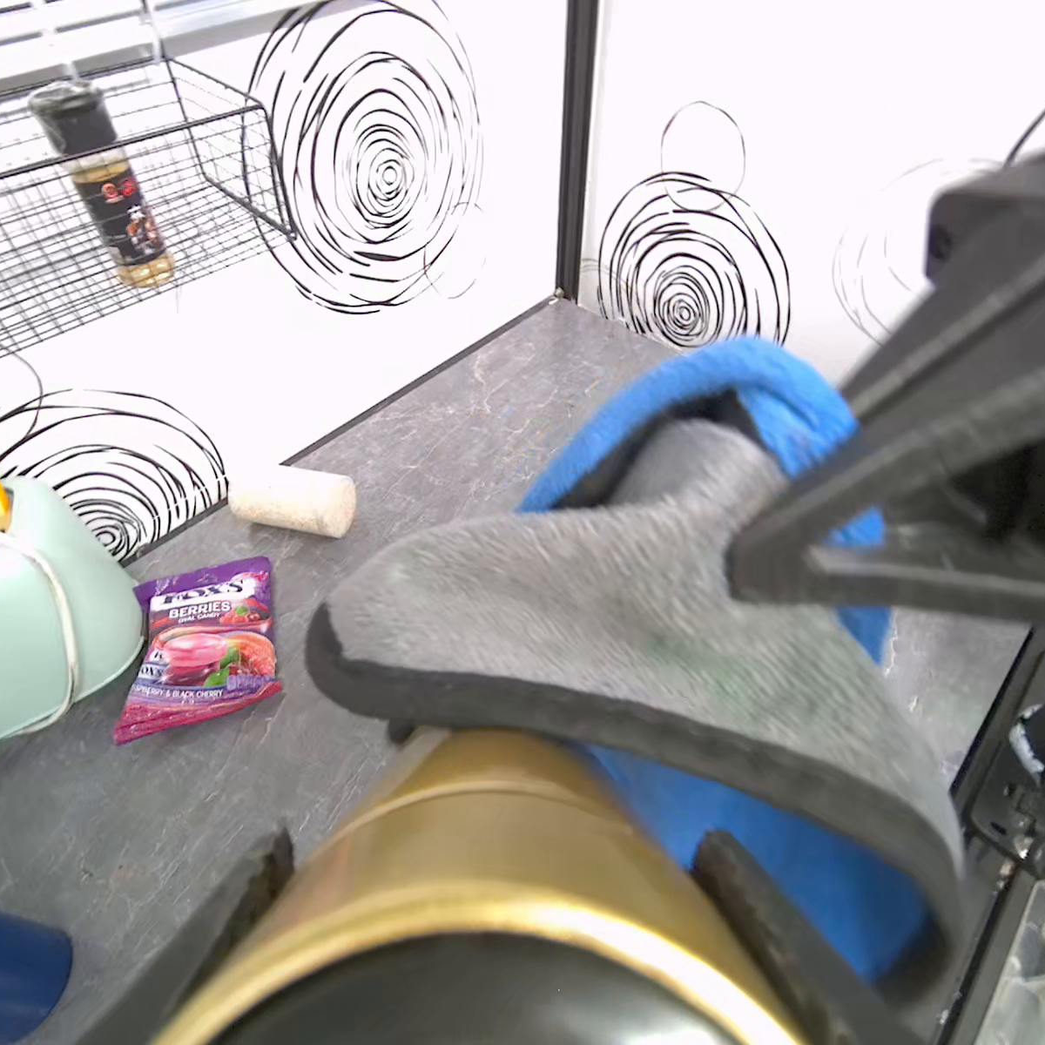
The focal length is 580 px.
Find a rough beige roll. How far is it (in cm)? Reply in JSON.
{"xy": [276, 495], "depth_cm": 62.9}
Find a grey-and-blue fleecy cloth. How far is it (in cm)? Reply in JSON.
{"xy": [560, 618], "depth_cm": 11.4}
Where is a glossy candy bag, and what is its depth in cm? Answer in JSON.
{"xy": [212, 662], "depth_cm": 52.2}
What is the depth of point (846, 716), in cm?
10.9
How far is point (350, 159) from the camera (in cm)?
64.3
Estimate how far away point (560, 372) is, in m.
0.824
